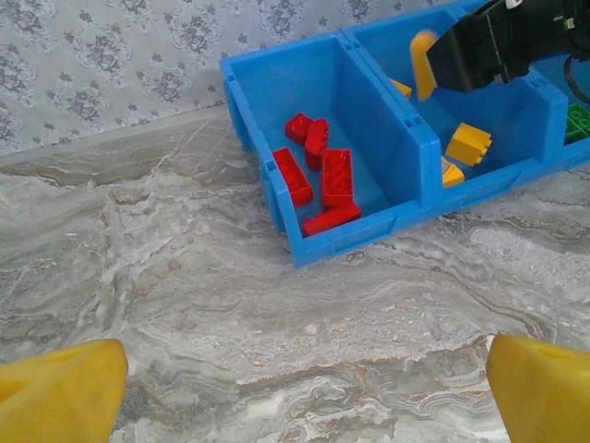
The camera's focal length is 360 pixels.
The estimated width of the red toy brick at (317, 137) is 2.7 centimetres.
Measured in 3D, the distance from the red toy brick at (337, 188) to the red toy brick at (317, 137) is 10.0 centimetres.
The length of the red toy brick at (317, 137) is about 6.6 centimetres.
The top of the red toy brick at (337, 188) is 5.9 centimetres above the table.
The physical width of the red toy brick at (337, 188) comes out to 3.3 centimetres.
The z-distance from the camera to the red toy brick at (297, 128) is 47.5 centimetres.
